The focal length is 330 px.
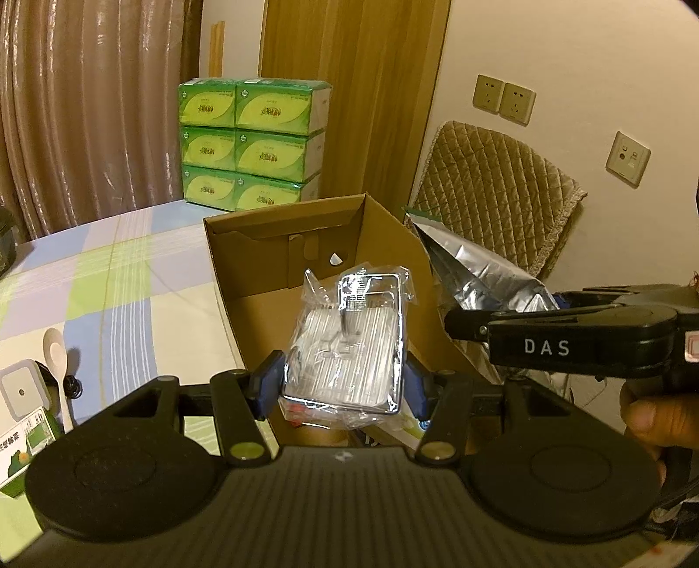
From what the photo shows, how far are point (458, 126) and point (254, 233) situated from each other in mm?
601

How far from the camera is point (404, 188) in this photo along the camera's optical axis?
37.11 inches

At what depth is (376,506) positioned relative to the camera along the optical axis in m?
0.046

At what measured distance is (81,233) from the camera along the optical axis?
1.551 feet

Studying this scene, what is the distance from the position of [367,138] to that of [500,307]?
686mm

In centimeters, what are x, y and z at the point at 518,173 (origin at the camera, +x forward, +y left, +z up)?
(59.8, -37.2, 22.3)

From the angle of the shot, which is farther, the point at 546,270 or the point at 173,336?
the point at 546,270

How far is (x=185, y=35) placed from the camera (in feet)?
2.959

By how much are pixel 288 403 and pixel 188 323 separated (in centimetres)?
29.4

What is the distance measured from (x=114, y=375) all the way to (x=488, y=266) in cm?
37.9

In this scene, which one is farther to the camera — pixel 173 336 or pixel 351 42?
pixel 351 42

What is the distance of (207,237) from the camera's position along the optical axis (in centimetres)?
30.7

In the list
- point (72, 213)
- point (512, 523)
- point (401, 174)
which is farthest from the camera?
point (72, 213)

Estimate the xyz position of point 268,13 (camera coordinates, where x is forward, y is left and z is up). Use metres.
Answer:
(0.448, 0.142, 0.495)

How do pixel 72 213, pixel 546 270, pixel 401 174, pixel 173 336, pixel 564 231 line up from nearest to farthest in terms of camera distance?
pixel 173 336 < pixel 564 231 < pixel 546 270 < pixel 401 174 < pixel 72 213

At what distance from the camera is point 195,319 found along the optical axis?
37.6 centimetres

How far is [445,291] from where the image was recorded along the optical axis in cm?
19.2

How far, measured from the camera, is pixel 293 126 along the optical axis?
1.481ft

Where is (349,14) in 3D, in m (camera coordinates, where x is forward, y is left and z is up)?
(0.523, -0.012, 0.556)

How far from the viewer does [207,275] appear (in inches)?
17.30

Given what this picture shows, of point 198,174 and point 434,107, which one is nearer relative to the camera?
point 198,174

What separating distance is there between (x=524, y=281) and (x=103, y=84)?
4.797 ft

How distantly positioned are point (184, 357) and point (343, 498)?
0.339m
